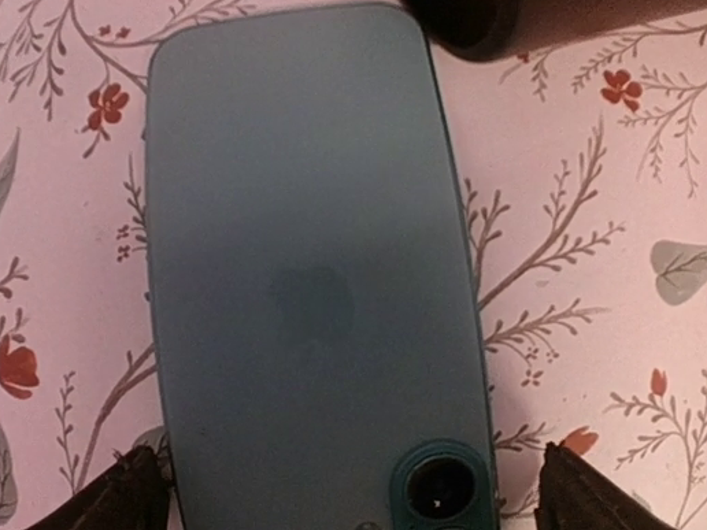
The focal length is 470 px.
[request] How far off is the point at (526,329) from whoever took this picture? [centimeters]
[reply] 10.4 cm.
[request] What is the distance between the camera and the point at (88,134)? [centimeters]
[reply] 10.7 cm.
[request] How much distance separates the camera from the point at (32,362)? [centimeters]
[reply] 10.0 cm.
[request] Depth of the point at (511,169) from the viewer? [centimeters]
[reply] 10.9 cm.
